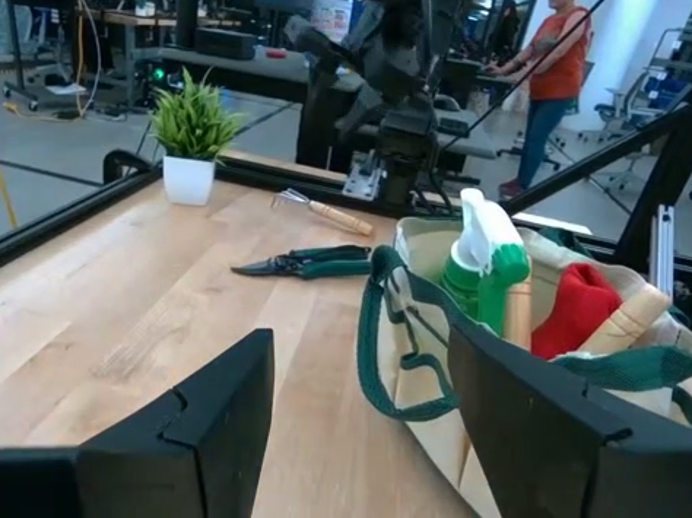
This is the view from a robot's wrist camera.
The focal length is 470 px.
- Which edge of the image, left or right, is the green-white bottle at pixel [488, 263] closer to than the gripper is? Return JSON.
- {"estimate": "right"}
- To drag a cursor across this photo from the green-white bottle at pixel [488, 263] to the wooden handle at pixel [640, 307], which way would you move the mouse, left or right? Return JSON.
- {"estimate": "right"}
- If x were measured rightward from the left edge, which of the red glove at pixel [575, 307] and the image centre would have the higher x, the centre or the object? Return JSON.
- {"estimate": "the object"}
